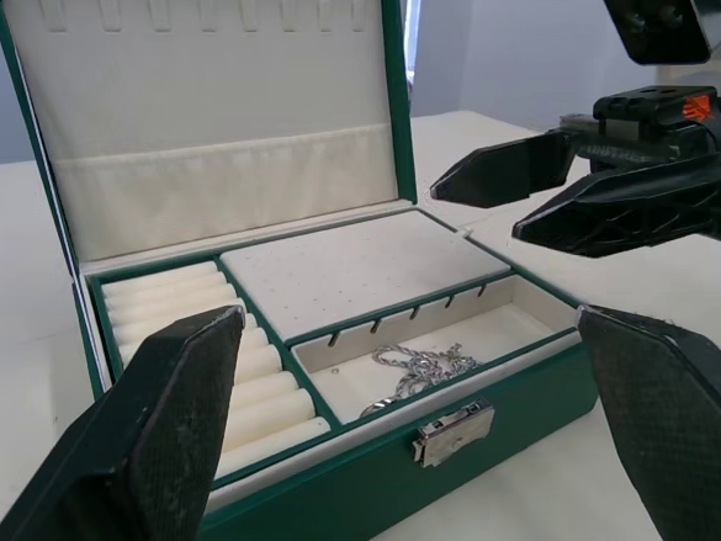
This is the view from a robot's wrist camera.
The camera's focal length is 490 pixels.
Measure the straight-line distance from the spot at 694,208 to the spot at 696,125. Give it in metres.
0.038 metres
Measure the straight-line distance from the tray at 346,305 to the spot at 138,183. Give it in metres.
0.140 metres
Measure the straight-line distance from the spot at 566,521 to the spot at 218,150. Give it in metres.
0.265 metres
